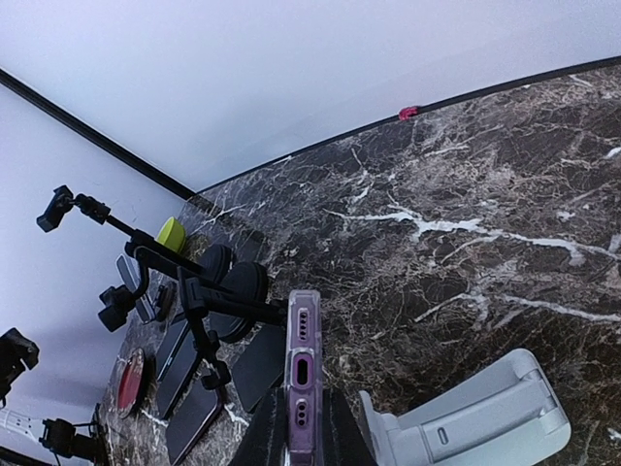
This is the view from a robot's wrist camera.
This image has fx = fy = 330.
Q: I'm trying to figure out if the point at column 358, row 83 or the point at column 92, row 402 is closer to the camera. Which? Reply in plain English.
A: The point at column 358, row 83.
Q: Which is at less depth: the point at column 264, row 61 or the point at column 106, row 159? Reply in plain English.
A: The point at column 264, row 61 is the nearer one.
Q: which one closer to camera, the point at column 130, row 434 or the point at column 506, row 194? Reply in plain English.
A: The point at column 506, row 194 is closest.
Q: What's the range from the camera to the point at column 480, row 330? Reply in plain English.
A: It's 18.6 centimeters away.
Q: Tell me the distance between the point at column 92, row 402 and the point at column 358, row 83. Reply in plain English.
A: Somewhere around 106.1 centimeters.
